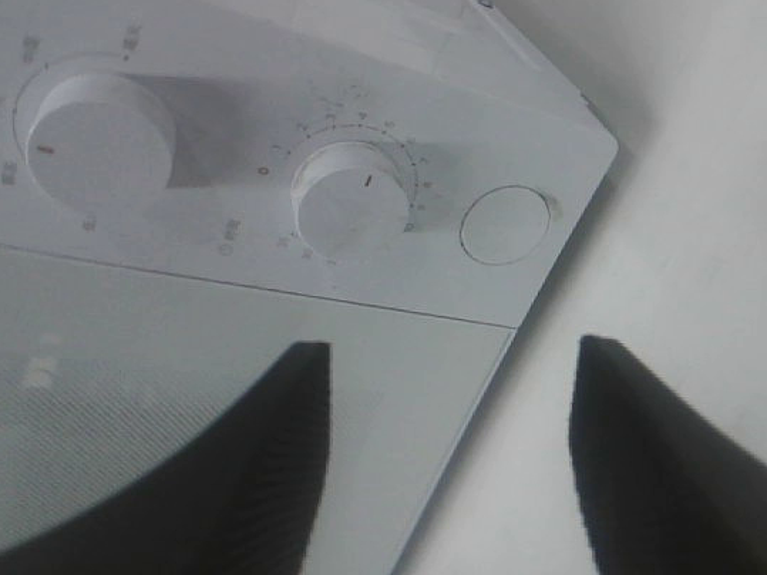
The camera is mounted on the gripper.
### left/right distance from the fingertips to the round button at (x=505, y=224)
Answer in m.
right by 0.023 metres

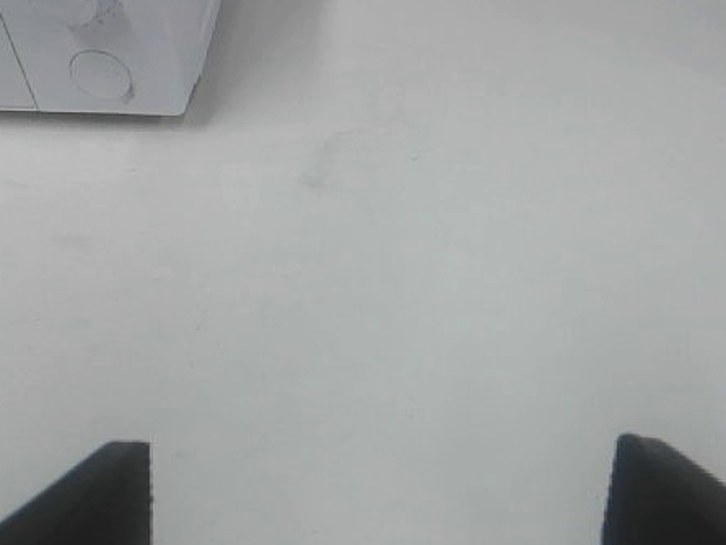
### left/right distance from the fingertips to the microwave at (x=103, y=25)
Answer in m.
left by 0.145 metres

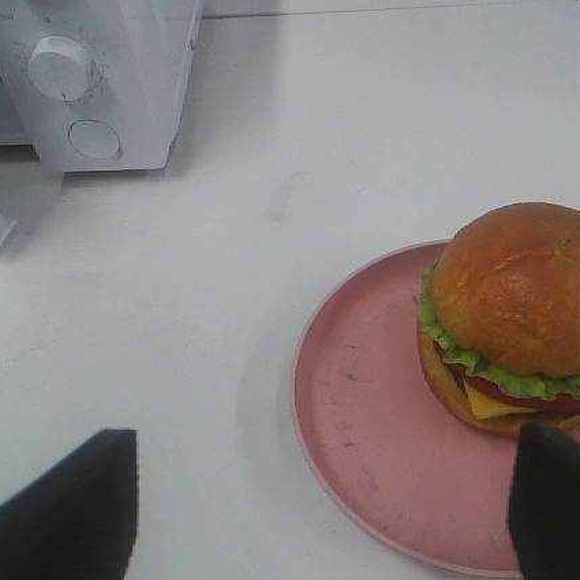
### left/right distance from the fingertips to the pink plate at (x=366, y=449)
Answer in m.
right by 0.027 metres

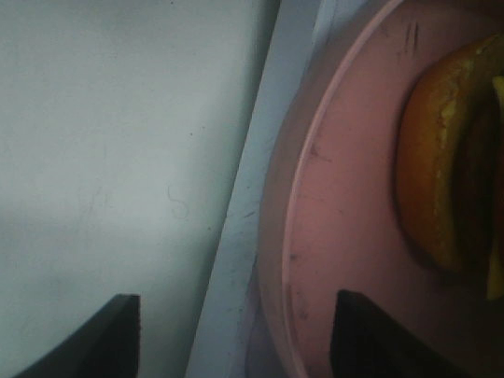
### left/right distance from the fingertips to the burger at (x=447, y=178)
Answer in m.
right by 0.092 metres

